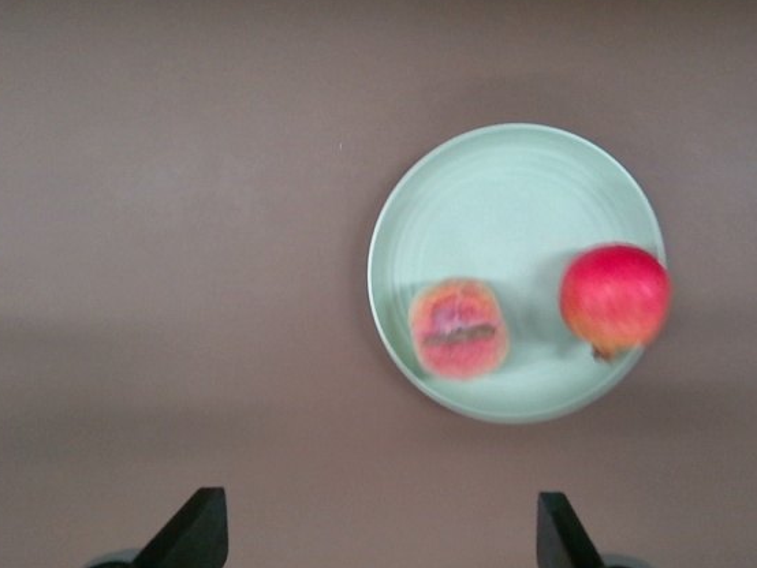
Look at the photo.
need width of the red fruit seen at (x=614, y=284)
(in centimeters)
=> 7.6
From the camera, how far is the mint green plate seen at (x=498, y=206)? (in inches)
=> 16.4
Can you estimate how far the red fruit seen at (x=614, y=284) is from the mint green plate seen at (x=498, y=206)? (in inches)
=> 4.3
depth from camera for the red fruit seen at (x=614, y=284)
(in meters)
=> 0.362
